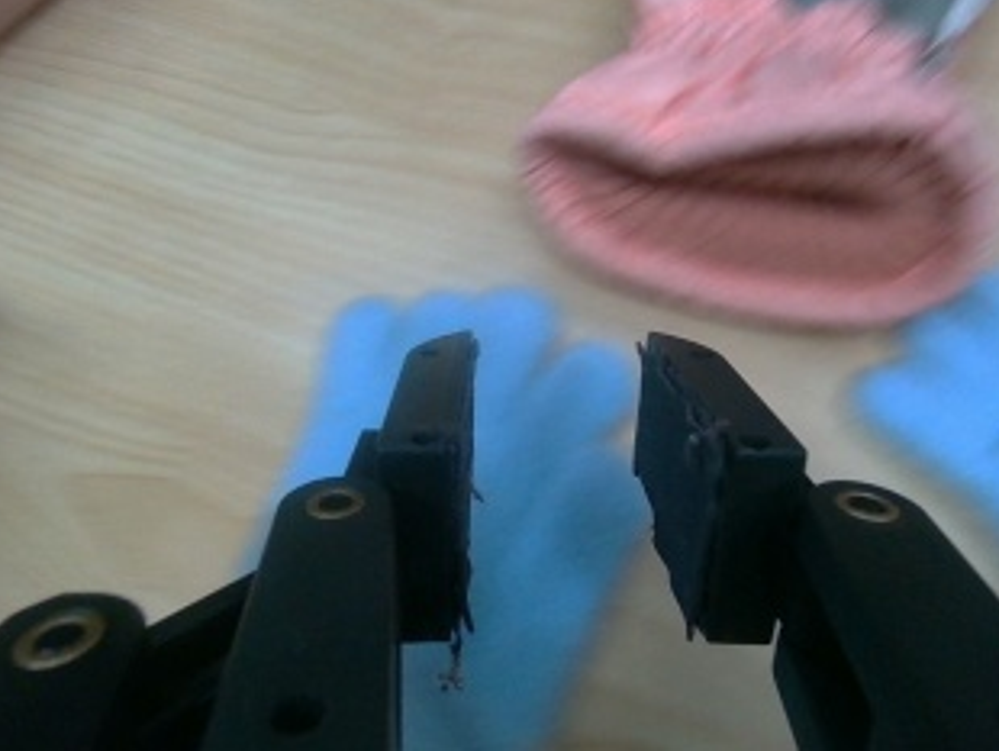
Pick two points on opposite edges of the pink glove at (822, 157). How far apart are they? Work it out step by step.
Real size: about 8.8 cm
Edges: (549, 103), (994, 192)
Size in pixels = sqrt((994 - 549)^2 + (192 - 103)^2) = 454 px
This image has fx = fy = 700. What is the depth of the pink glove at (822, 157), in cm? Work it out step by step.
Distance = focal length * real size / size in pixels = 700 * 8.8 / 454 = 13.6 cm
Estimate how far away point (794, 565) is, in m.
0.072
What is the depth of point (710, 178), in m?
0.149
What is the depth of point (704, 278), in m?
0.163
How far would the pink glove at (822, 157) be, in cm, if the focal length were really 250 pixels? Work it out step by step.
Distance = focal length * real size / size in pixels = 250 * 8.8 / 454 = 4.8 cm
